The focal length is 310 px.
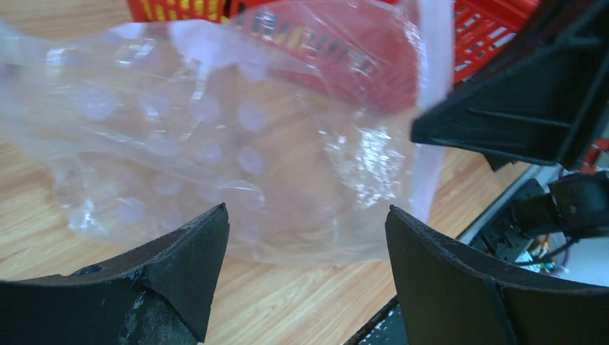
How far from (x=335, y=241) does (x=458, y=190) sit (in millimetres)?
248

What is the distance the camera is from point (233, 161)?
0.36 m

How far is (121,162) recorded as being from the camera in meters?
0.32

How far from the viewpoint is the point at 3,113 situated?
0.30 meters

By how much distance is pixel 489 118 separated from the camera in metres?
0.17

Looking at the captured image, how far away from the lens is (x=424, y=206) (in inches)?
9.40

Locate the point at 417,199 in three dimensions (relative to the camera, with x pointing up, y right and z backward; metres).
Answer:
(-0.018, 0.082, -0.235)

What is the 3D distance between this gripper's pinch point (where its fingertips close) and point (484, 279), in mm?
91

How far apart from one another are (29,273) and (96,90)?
0.18m

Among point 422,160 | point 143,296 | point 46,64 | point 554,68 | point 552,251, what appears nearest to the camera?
point 143,296

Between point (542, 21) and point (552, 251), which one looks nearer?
point (542, 21)

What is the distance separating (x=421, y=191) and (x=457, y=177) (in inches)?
12.50

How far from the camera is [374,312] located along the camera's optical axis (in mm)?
375

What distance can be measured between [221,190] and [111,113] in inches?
5.45

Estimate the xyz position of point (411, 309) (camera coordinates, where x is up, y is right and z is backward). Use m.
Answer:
(-0.048, 0.037, -0.111)

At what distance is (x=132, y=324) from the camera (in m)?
0.07

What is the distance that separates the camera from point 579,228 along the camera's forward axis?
1.371 ft

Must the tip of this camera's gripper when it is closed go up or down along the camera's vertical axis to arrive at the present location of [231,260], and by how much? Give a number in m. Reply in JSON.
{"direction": "down", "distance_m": 0.074}

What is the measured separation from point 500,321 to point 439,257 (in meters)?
0.03

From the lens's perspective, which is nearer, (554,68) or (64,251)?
(554,68)

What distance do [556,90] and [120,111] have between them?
369 mm

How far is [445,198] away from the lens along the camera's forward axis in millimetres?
480

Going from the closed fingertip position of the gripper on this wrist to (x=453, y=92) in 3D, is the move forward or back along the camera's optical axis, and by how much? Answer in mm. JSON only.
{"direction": "forward", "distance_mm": 31}

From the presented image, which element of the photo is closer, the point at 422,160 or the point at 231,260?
the point at 422,160

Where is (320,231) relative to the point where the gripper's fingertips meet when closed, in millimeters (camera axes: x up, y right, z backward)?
(-49, 14, -219)

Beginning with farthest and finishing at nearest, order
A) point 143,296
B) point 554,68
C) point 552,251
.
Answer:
point 552,251
point 554,68
point 143,296

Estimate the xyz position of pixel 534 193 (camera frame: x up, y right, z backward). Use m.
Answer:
(-0.033, 0.404, -0.552)
